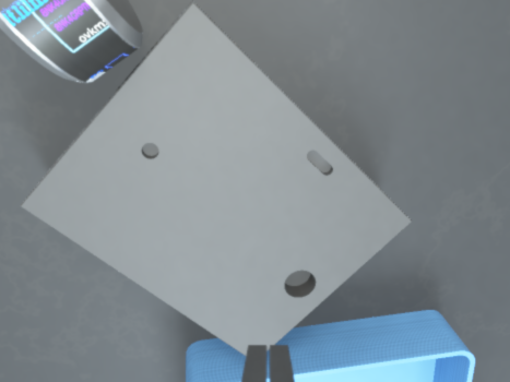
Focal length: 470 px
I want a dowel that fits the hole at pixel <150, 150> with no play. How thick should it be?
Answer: 8 millimetres.
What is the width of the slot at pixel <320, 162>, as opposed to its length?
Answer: 6 millimetres.
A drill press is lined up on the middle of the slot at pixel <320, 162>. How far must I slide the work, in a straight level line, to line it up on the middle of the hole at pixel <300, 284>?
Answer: 71 millimetres.
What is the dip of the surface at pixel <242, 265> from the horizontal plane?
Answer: 0 degrees.
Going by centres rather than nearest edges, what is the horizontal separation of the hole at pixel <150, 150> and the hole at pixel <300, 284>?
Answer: 109 millimetres.
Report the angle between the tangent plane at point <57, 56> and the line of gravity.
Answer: 49 degrees.
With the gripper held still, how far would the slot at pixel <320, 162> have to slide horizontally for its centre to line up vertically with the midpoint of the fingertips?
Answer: 54 millimetres.
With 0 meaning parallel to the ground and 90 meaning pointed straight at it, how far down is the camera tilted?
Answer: 67 degrees.
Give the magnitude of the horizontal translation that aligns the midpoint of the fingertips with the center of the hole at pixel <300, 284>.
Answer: 49 millimetres.
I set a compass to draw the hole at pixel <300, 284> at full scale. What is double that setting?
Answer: 18 millimetres.
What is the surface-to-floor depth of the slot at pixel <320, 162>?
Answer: 4 millimetres.
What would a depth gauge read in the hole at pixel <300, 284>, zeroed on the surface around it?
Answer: 12 millimetres.
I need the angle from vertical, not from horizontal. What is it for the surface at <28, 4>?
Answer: 77 degrees.
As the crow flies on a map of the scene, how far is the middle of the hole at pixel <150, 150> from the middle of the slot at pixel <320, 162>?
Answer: 82 millimetres.
